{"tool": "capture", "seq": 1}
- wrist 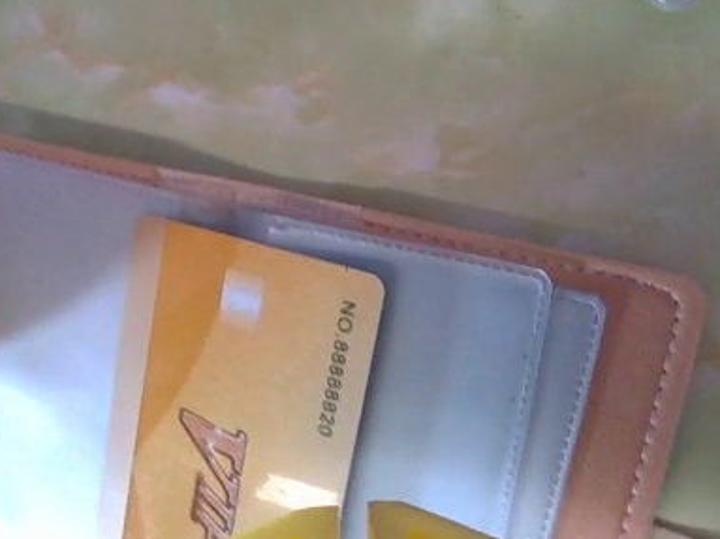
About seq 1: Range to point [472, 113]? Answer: ~12.8 centimeters
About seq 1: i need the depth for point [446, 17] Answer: ~12.8 centimeters
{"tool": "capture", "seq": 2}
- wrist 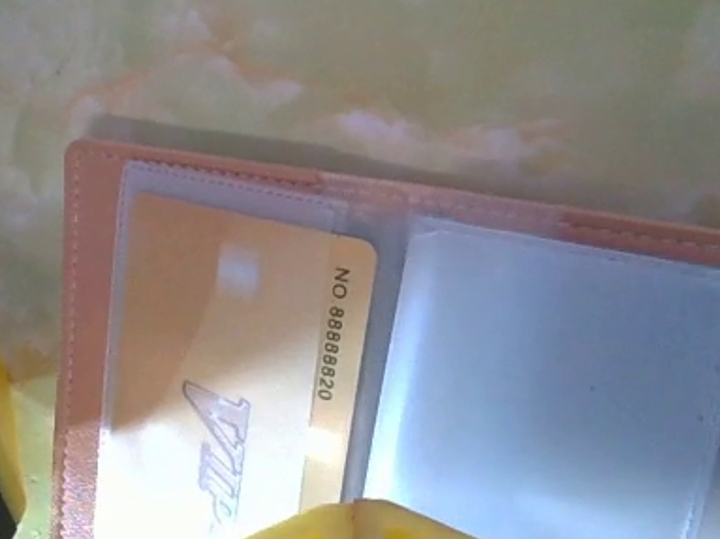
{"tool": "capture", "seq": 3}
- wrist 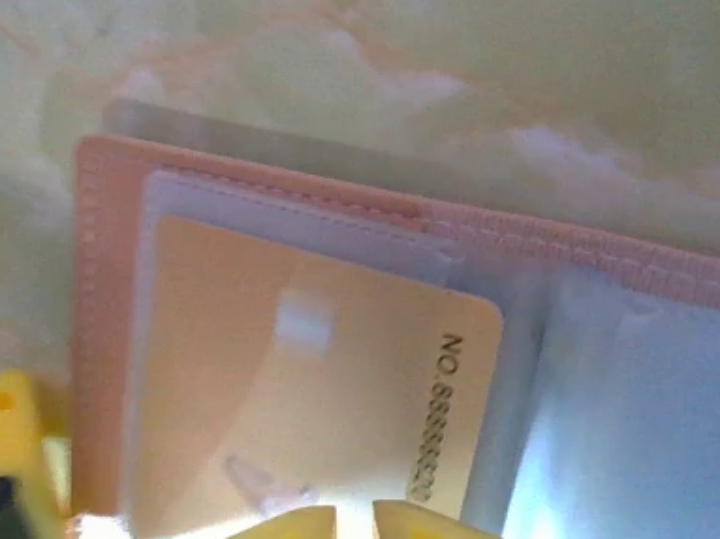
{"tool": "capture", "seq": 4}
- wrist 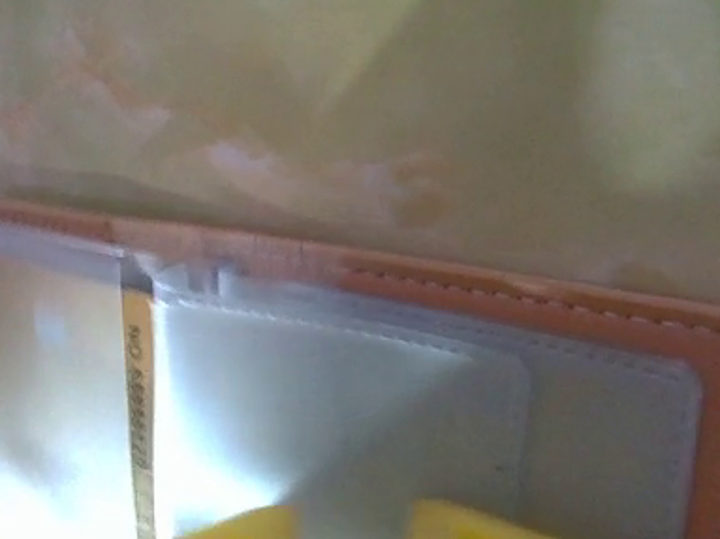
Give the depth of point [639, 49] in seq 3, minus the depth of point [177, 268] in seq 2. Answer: -6.7 centimeters
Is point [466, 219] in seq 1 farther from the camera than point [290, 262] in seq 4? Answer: yep
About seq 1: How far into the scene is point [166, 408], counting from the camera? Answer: ~15.8 centimeters
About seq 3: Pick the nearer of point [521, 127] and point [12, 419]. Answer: point [521, 127]
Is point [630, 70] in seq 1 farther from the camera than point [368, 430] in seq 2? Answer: nope
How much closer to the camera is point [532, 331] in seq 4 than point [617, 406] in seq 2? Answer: 3.7 centimeters
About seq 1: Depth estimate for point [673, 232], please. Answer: ~11.7 centimeters
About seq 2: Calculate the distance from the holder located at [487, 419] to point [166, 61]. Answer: ~9.6 centimeters
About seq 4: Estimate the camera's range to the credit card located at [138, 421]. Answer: ~12.3 centimeters
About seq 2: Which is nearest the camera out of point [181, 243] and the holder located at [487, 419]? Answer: the holder located at [487, 419]
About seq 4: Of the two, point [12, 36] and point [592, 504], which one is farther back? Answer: point [12, 36]
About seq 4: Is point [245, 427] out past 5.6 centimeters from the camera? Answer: yep
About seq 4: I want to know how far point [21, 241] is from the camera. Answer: ~13.1 centimeters
